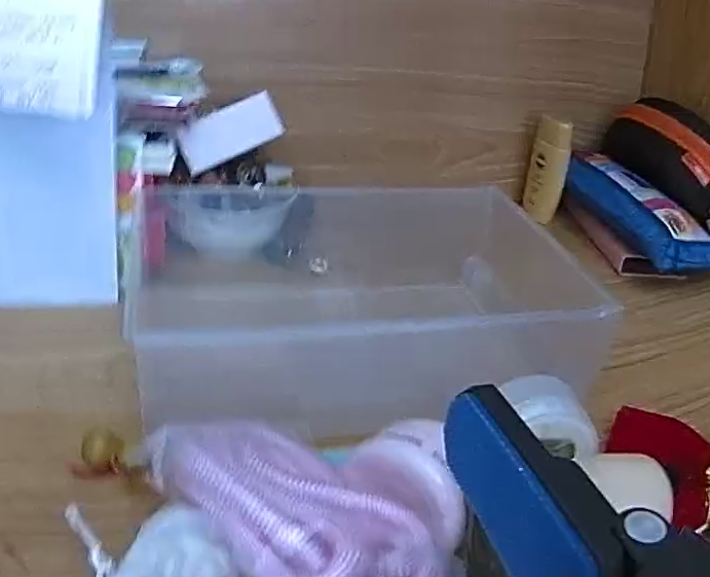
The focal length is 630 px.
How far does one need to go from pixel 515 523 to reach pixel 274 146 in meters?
0.451

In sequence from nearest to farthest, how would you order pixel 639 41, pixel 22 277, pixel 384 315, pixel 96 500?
pixel 96 500 → pixel 22 277 → pixel 384 315 → pixel 639 41

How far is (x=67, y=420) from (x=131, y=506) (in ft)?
0.218

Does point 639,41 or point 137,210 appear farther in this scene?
point 639,41

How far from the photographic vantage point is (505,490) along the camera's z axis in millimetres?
93

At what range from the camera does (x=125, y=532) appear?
244mm

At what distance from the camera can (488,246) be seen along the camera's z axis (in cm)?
45.4

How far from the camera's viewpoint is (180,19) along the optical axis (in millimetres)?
425

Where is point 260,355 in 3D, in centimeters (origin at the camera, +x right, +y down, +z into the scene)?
(-4.0, 2.9, 27.0)

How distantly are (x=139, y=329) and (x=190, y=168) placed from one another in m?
0.190

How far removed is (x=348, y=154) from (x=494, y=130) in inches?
5.89

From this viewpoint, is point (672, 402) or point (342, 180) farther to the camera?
point (342, 180)

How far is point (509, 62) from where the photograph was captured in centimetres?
54.7

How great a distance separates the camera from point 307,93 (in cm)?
49.3

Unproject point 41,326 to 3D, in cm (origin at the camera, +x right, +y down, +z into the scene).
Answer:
(-18.8, 2.7, 35.0)

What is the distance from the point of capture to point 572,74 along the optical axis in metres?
0.579

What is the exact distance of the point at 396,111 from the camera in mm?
531

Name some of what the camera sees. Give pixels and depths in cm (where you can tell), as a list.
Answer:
- clear bin (375,308)
- white paper stand (20,205): 33.3 cm
- small bowl (231,221): 40.3 cm
